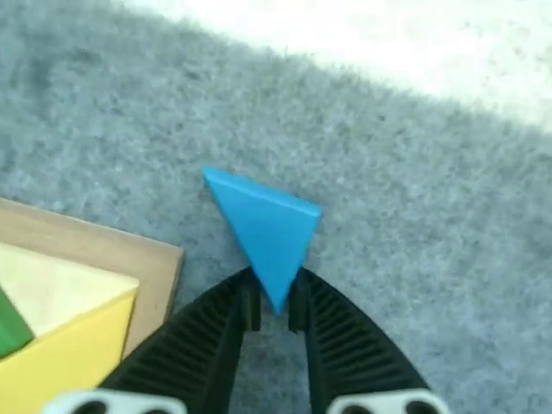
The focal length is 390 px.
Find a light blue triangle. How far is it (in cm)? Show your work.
Position in the image: (262, 225)
Edges: (238, 242), (311, 202)
Apparent size = √((311 - 238)² + (242 - 202)²) = 83 px
Actual size ≈ 2.2 cm
Depth = focal length · actual size / apparent size = 390 · 2.2 / 83 = 10.3 cm
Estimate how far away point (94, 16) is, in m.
0.101
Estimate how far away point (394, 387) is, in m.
0.080
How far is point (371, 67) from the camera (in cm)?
10.4
